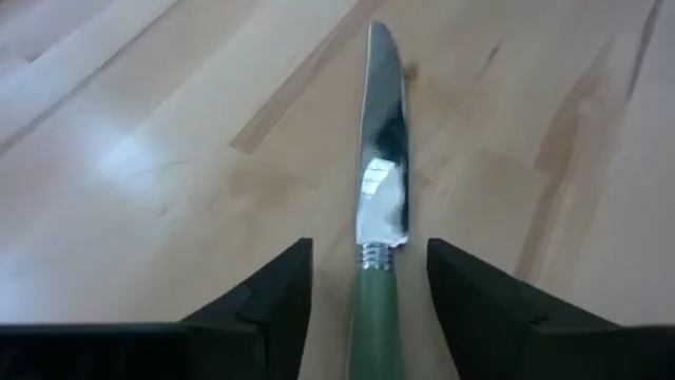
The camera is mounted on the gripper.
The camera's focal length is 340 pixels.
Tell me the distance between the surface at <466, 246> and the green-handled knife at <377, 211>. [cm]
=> 3.2
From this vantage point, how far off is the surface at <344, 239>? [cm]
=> 11.7
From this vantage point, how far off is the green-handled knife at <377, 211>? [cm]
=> 11.1
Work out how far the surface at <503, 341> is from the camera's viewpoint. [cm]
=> 6.2
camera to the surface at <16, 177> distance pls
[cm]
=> 14.2
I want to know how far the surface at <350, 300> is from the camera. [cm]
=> 10.8
